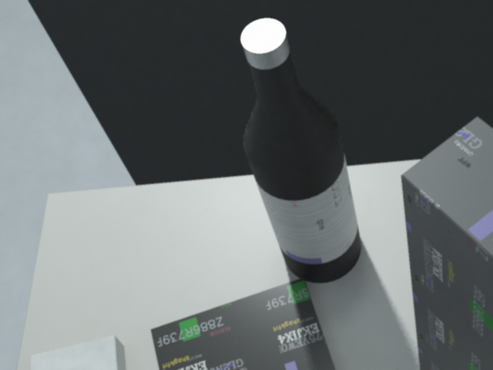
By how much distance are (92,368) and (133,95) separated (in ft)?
1.371

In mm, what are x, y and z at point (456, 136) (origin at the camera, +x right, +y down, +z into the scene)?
(118, -27, 477)

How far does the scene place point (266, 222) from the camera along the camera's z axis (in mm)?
840

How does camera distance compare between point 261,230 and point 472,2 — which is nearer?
point 261,230

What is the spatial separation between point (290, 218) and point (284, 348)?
0.434 feet

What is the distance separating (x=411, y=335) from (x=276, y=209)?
17.5 cm

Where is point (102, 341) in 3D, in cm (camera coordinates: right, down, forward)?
(-13.2, 14.4, 77.5)

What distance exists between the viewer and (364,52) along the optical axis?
0.993 meters

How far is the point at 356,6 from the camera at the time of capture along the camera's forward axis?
93.1 centimetres

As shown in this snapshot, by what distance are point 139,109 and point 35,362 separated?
1.368 feet

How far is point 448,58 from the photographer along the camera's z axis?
1000 mm

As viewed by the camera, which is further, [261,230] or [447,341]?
[261,230]

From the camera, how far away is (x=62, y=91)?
2155mm

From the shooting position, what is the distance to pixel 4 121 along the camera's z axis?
2140mm

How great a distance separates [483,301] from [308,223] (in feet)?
0.762

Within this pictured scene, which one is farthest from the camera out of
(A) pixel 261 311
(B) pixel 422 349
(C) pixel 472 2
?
(C) pixel 472 2

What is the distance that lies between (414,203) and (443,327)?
14.4cm

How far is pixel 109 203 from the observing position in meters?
0.892

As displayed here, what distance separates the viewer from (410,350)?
74.0 cm

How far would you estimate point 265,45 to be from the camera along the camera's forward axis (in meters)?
0.559

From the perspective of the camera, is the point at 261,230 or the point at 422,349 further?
the point at 261,230

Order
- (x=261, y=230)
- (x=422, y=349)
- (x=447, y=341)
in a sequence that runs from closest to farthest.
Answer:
1. (x=447, y=341)
2. (x=422, y=349)
3. (x=261, y=230)

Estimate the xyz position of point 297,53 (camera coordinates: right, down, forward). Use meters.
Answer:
(0.061, -0.155, 0.999)
